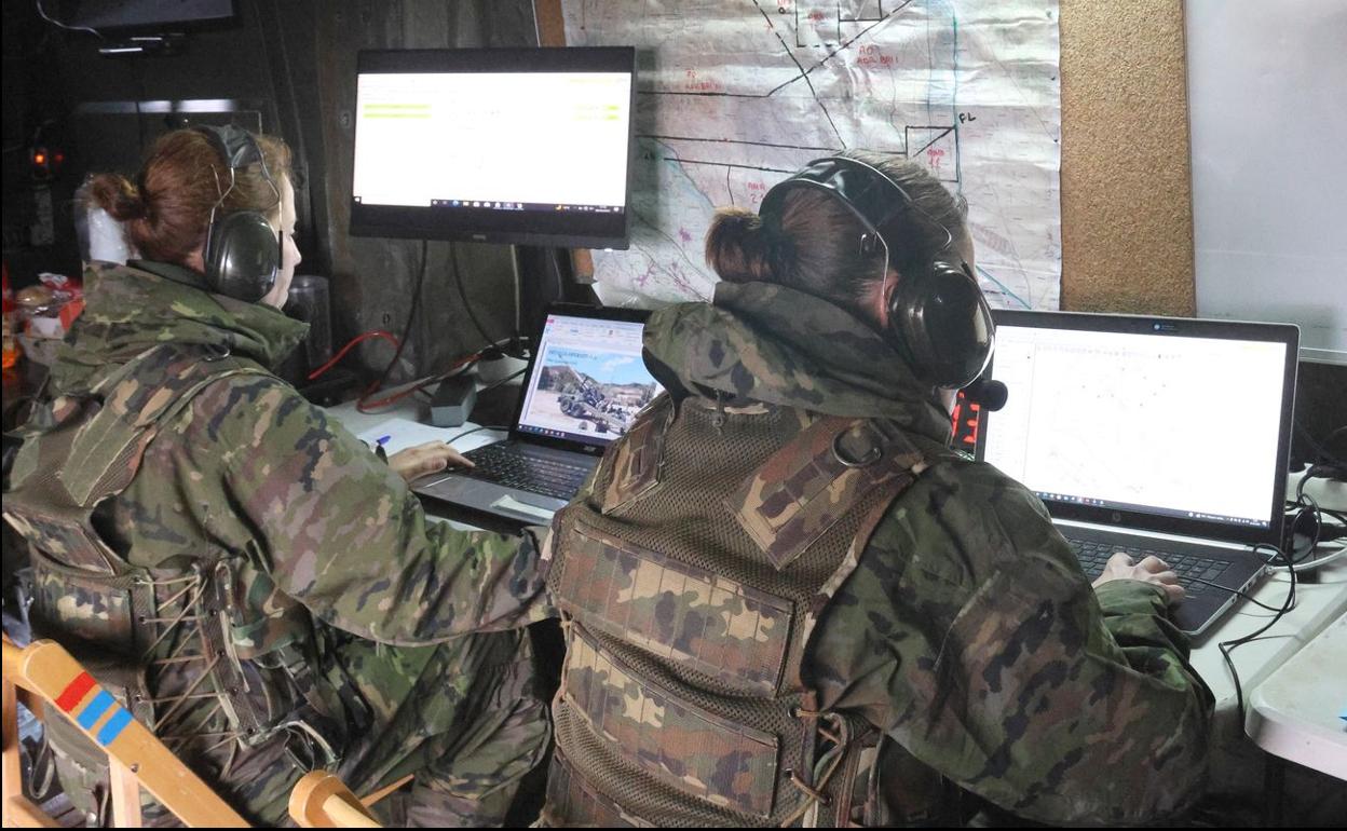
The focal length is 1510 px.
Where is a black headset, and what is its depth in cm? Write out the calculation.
Location: (923, 294)
Endpoints: (818, 159), (982, 369)
Span in the image = sqrt((982 - 818)**2 + (369 - 159)**2) = 266 px
True span ~ 24.4 cm
Depth = focal length * true span / span in the image = 1510 * 24.4 / 266 = 138.5 cm
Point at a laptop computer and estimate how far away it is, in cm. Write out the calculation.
Location: (1152, 439)
Endpoints: (995, 321), (1281, 531)
Span in the image = sqrt((1281 - 995)**2 + (531 - 321)**2) = 355 px
True span ~ 42.4 cm
Depth = focal length * true span / span in the image = 1510 * 42.4 / 355 = 180.3 cm
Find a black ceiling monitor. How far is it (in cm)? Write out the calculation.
Location: (495, 145)
Endpoints: (356, 147), (630, 145)
Span in the image = sqrt((630 - 356)**2 + (147 - 145)**2) = 274 px
True span ~ 42.4 cm
Depth = focal length * true span / span in the image = 1510 * 42.4 / 274 = 233.7 cm
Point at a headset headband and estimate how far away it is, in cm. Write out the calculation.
Location: (853, 195)
Endpoints: (778, 182), (952, 234)
Span in the image = sqrt((952 - 778)**2 + (234 - 182)**2) = 182 px
True span ~ 16.7 cm
Depth = focal length * true span / span in the image = 1510 * 16.7 / 182 = 138.6 cm
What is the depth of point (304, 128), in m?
2.613
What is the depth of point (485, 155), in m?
2.341
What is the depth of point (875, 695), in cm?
130.9
